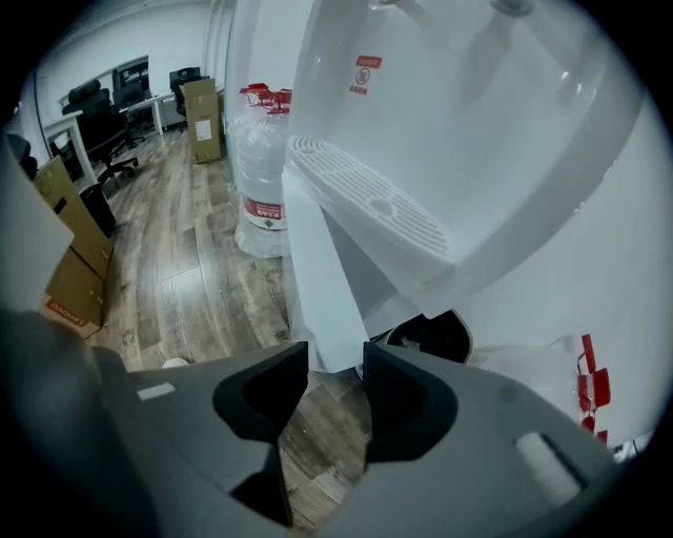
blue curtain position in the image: blue curtain not visible
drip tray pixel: x=368, y=200
